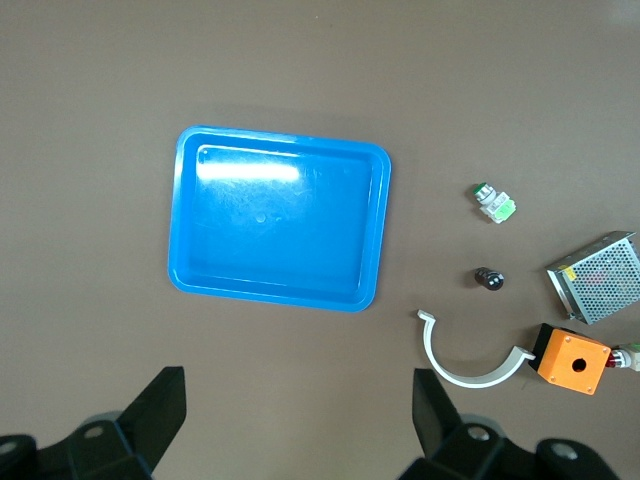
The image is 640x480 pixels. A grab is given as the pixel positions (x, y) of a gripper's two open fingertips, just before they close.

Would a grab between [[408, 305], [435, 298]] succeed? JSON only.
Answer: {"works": false, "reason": "misses"}

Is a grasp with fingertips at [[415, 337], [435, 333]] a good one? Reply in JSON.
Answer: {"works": true}

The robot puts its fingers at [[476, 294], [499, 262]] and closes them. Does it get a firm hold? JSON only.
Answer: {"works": true}

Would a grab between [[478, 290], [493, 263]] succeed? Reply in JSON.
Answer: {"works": true}

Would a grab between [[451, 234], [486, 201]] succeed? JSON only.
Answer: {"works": false, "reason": "finger_hits_object"}

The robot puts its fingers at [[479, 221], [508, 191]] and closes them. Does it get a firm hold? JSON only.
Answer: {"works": true}

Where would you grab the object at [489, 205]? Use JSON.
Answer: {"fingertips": [[475, 215], [503, 188]]}

